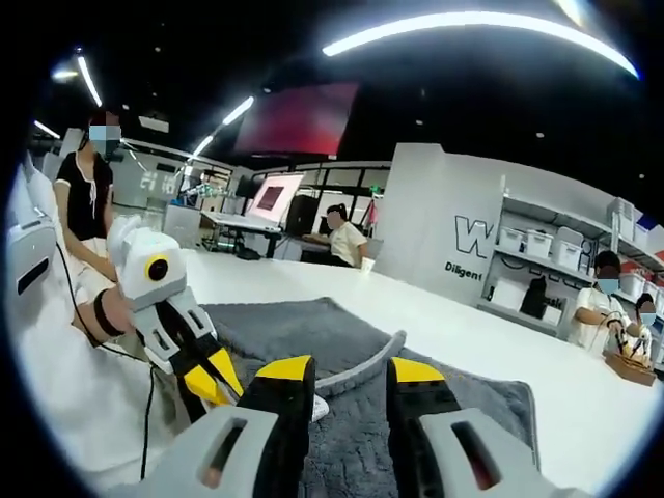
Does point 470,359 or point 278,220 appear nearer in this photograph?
point 470,359

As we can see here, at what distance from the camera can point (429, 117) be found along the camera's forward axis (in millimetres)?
2256

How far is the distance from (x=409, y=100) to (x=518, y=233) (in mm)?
1982

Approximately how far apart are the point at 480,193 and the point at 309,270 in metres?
2.630

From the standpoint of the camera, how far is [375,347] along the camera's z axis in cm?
33.4

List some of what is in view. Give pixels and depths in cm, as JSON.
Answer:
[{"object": "towel", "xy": [342, 415], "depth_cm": 17.4}]

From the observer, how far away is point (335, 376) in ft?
0.707

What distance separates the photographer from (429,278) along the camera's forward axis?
108.85 inches

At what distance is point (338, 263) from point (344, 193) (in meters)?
2.506

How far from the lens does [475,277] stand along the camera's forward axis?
7.883 ft

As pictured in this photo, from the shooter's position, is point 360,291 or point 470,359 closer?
point 470,359

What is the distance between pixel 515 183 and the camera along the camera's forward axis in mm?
2096

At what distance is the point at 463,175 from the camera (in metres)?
2.539

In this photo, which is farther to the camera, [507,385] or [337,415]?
[507,385]

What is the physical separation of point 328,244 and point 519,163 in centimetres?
288.6

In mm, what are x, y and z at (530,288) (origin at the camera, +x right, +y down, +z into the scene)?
(2015, 318, 1719)

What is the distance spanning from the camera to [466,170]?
2.514 meters

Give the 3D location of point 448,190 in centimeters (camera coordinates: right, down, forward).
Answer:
(142.6, -94.8, 265.6)
